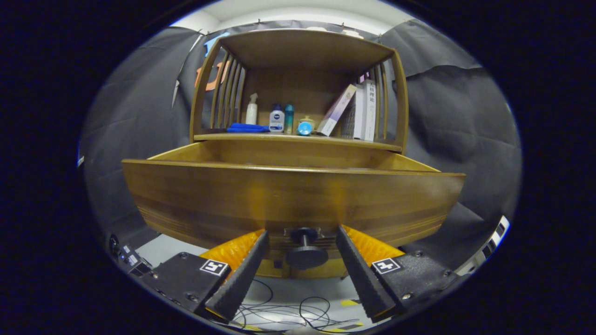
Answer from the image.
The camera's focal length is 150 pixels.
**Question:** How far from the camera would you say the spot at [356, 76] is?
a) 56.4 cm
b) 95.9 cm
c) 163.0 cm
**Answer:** a)

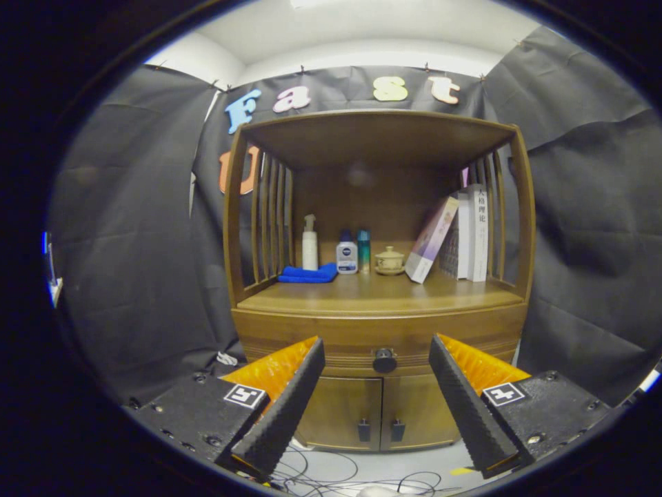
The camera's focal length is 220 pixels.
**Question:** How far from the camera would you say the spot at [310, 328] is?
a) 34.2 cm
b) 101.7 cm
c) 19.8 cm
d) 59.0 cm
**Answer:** a)

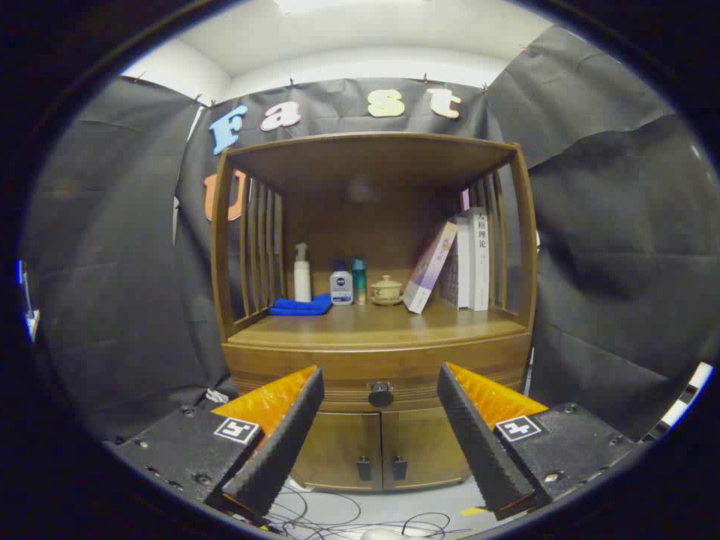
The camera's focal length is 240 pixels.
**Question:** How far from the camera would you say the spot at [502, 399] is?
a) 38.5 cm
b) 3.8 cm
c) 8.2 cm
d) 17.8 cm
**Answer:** c)

